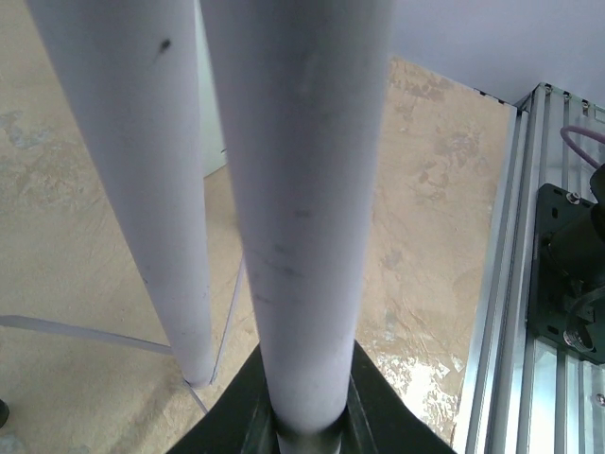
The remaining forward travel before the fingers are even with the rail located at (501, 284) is 23 cm.
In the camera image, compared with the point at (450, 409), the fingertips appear higher.
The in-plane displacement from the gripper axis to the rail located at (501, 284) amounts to 19 cm to the right and 13 cm down.
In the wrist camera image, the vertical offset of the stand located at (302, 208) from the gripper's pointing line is 6 cm up.
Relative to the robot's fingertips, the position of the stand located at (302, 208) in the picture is higher.
